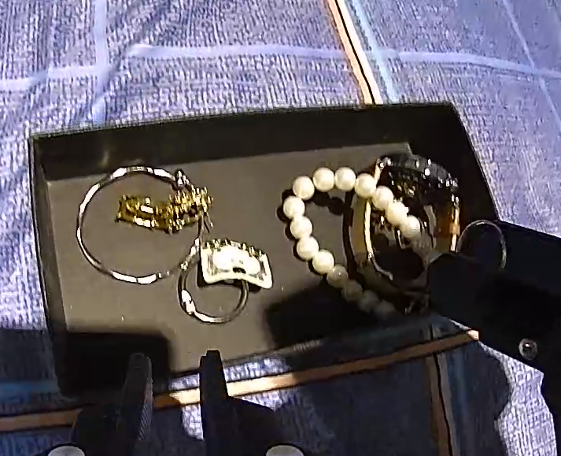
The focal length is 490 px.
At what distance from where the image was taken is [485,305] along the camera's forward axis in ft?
0.37

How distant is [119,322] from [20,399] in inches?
2.05

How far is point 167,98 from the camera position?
224 millimetres

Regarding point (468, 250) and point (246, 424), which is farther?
point (468, 250)

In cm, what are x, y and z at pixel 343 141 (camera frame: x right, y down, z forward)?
(3.2, -4.3, 23.8)

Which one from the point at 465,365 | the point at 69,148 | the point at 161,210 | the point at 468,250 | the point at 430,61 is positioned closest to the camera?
the point at 468,250

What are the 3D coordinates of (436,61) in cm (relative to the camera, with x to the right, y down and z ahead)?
(10.4, -10.5, 28.9)

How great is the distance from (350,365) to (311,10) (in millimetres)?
201

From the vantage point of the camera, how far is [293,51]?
0.840 ft

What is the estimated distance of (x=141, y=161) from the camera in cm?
20.2

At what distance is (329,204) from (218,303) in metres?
0.07

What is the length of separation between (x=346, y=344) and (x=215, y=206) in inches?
3.39

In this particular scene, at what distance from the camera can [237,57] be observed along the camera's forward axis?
24.3cm

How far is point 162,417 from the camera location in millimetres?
180

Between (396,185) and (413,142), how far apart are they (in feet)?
0.15

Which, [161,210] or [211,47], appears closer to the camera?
[161,210]

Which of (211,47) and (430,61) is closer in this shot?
(211,47)

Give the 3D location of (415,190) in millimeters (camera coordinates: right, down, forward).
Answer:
(66, -18, 228)

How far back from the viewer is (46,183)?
7.52 inches

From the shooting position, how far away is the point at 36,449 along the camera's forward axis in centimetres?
15.7

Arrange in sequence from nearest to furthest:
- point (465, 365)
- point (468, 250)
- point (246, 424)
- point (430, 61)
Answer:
point (246, 424) → point (468, 250) → point (465, 365) → point (430, 61)

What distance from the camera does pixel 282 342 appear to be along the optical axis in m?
0.20

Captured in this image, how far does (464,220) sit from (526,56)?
18.4 cm
